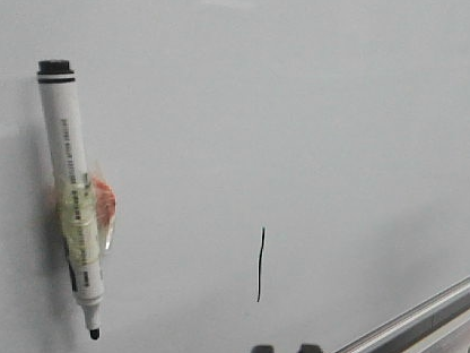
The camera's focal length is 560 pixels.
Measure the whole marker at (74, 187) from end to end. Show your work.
True span ~ 13.5 cm
Opposite edges: (55, 60), (97, 337)
Apparent span = sqrt((97 - 55)**2 + (337 - 60)**2) = 280 px
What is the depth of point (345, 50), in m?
0.394
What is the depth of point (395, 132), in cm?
46.4
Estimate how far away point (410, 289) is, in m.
0.545
